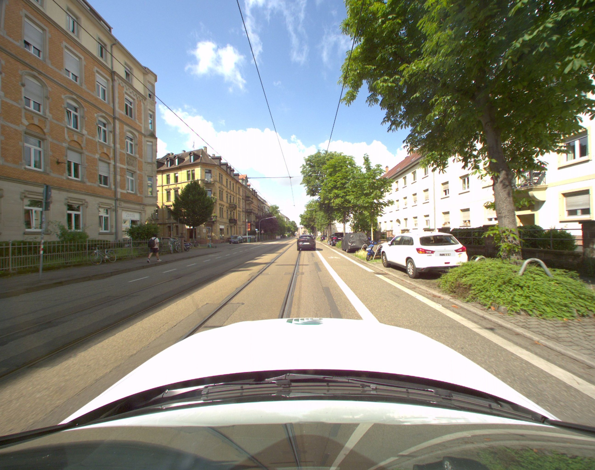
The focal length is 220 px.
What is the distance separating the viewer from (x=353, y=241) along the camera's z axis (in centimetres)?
1834

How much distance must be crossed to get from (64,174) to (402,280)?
23.4m

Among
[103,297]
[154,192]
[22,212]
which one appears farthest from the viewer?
[154,192]

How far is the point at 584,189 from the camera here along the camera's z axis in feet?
38.2

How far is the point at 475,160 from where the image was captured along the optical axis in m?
5.37

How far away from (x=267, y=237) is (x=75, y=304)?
64.5 m

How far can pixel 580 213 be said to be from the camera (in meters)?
11.9

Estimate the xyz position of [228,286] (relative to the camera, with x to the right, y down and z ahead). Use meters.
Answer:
(-2.25, 1.58, 6.82)

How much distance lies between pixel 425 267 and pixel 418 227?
23567mm

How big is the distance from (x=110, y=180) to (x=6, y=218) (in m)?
8.13

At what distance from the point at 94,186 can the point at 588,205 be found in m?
33.0

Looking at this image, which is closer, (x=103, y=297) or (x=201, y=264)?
(x=103, y=297)

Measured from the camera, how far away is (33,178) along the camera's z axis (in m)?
14.4

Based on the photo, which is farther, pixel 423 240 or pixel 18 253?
pixel 18 253

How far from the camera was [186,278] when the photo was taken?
8297 millimetres

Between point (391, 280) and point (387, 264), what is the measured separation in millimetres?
2919

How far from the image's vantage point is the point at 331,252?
1875 cm

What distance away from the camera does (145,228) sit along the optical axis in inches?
760

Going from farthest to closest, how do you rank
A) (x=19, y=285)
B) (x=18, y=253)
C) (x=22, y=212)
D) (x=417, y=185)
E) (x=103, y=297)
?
1. (x=417, y=185)
2. (x=22, y=212)
3. (x=18, y=253)
4. (x=19, y=285)
5. (x=103, y=297)

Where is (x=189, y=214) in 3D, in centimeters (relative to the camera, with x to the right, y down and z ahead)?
(-1416, -244, 2801)

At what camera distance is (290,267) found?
405 inches

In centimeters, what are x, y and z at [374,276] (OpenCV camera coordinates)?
(267, 158, 822)

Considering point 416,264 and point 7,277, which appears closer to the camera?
point 416,264
